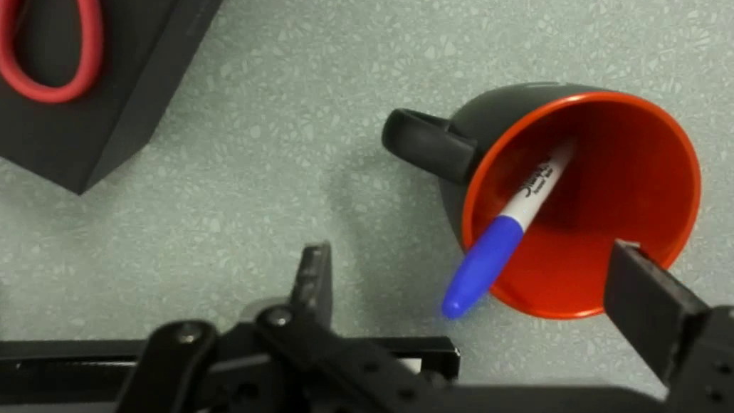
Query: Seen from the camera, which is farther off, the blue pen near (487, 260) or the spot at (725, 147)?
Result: spot at (725, 147)
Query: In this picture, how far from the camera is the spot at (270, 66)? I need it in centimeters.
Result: 24.5
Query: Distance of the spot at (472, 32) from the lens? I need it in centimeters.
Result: 24.7
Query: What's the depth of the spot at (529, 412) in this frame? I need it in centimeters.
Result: 9.0
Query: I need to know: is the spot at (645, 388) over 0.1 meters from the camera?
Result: yes
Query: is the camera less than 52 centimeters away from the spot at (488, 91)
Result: yes
